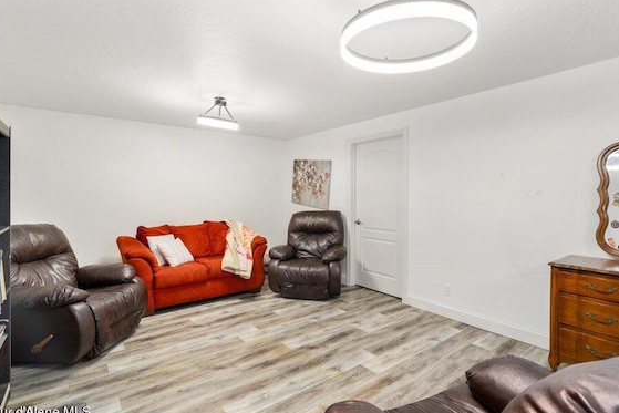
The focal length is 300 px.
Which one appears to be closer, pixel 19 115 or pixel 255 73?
pixel 255 73

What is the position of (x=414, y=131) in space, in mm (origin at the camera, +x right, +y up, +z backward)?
(1276, 911, -3570)

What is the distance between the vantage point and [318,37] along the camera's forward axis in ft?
6.42

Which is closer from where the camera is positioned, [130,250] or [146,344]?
[146,344]

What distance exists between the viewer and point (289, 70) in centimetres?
250

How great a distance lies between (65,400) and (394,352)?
7.62 feet

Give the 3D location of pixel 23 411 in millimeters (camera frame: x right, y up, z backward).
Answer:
(-1703, -1223, -1963)

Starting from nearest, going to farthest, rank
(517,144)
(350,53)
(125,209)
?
(350,53) < (517,144) < (125,209)

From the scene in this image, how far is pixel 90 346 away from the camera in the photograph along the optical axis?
8.15ft

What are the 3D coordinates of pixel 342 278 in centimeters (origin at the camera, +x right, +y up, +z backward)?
(52, -109, -466)

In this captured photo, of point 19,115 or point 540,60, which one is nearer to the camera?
point 540,60

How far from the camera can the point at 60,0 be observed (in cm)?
167

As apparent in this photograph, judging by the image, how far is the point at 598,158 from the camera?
7.29 feet

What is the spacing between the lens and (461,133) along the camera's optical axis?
10.2ft

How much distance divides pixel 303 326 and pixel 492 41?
9.50 feet

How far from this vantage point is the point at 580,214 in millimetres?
2345

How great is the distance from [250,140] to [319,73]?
116 inches

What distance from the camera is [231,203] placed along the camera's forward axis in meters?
5.16

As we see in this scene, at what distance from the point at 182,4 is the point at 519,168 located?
9.60 ft

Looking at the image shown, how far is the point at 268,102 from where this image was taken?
339 centimetres

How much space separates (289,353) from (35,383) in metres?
1.76

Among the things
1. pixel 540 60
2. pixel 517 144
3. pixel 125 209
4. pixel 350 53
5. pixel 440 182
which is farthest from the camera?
pixel 125 209

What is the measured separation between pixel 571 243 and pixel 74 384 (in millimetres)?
3891
